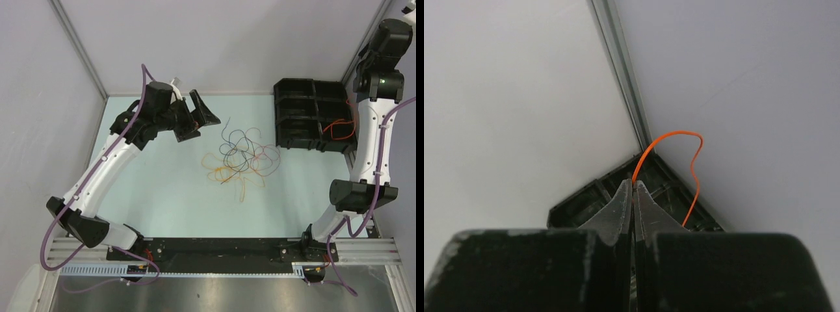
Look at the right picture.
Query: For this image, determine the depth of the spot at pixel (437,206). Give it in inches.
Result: 17.5 inches
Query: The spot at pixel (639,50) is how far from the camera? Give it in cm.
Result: 42.7 centimeters
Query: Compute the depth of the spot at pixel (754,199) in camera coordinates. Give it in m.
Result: 0.410 meters
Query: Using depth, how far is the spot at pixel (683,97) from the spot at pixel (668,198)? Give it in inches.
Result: 11.1 inches
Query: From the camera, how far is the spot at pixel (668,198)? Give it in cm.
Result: 60.7 centimeters
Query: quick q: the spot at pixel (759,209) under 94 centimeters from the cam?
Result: yes
